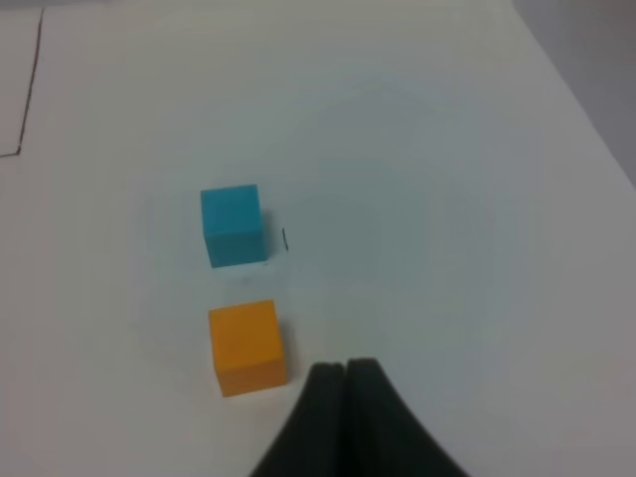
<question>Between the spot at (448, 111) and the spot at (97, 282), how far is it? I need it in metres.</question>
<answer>0.32 metres</answer>
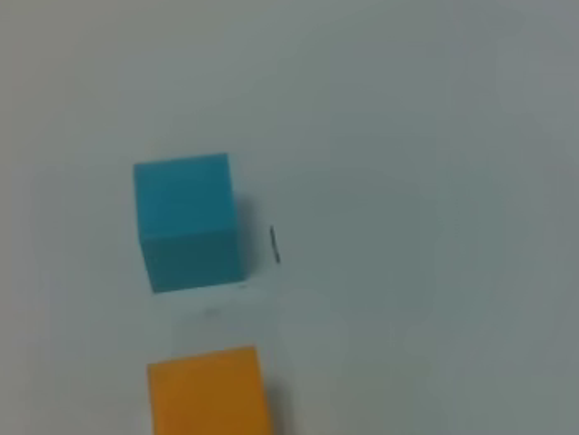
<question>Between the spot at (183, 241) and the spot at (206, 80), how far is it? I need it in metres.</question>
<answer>0.13 metres</answer>
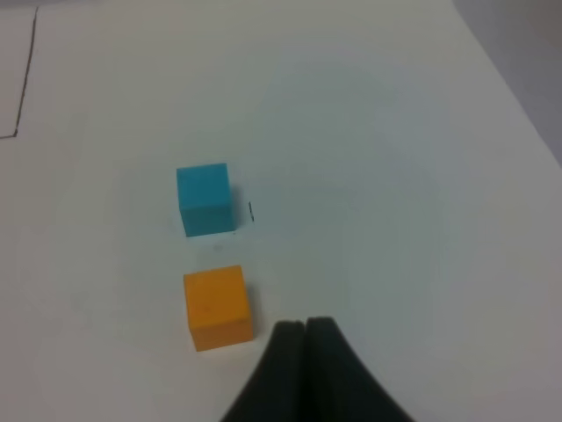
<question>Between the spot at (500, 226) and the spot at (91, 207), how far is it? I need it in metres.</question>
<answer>0.34 metres</answer>
